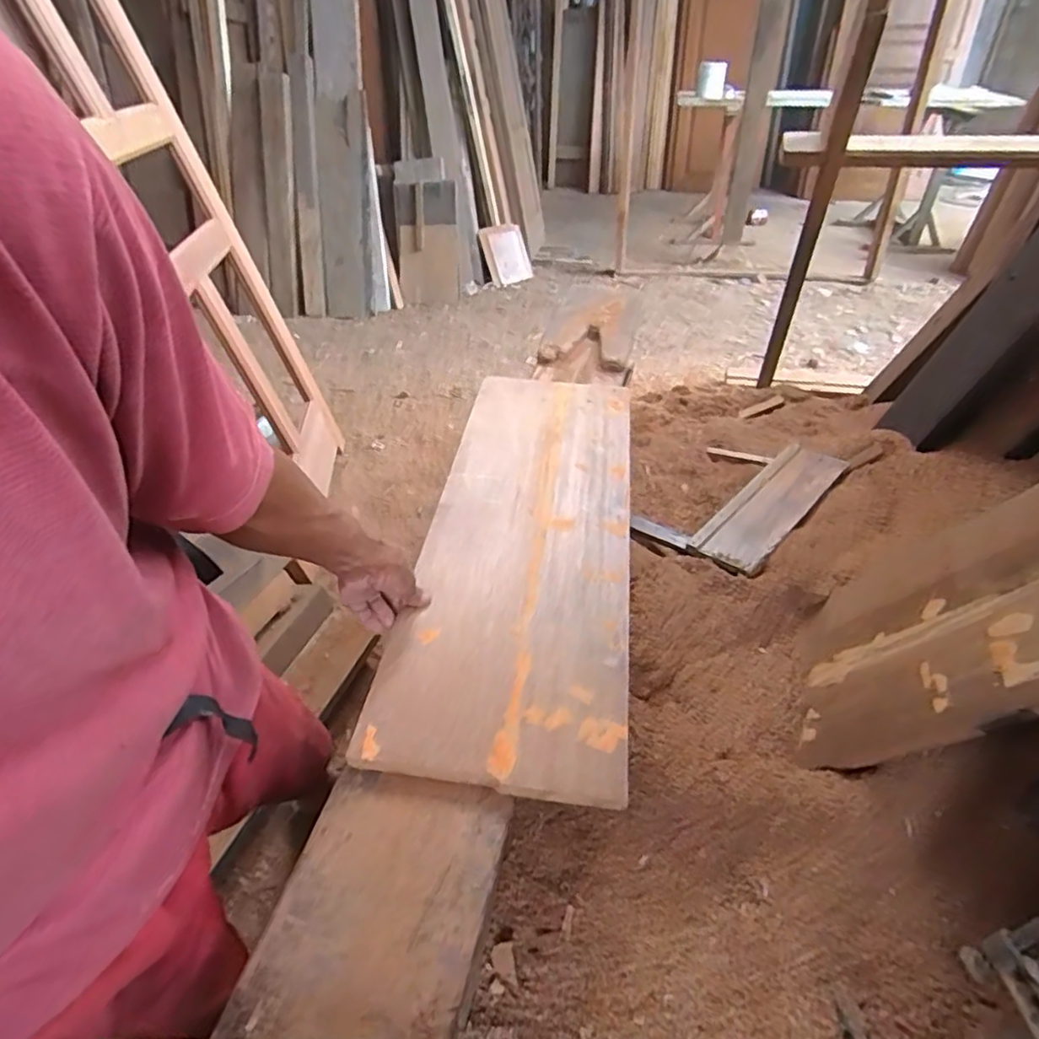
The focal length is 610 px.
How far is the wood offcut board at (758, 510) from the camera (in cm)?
113.2
